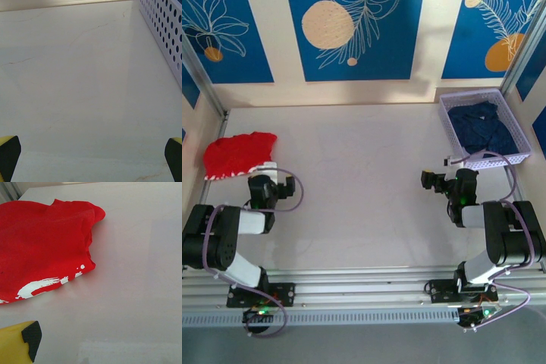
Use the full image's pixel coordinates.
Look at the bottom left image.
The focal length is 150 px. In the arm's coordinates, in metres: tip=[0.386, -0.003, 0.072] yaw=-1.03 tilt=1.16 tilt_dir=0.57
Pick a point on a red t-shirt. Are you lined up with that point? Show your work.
Red t-shirt: at (36, 246)
Spot straight below the gripper: (119, 350)
Gap right in the image: about -0.089 m
Gap up in the image: about 0.100 m
Image right, in the arm's axes = (cos(yaw), sin(yaw)) = (cos(-1.03), sin(-1.03)) = (0.515, -0.857)
Image up, in the arm's axes = (-sin(yaw), cos(yaw)) = (0.857, 0.515)
Move = gap right * image right + gap up * image up = -0.089 * (0.515, -0.857) + 0.100 * (0.857, 0.515) = (0.040, 0.128) m
New position = tip + move = (0.386, -0.003) + (0.040, 0.128) = (0.426, 0.125) m
Length of the move = sqrt(0.040^2 + 0.128^2) = 0.134 m
Lined up (within 0.02 m)? 0.134 >= 0.02, so no
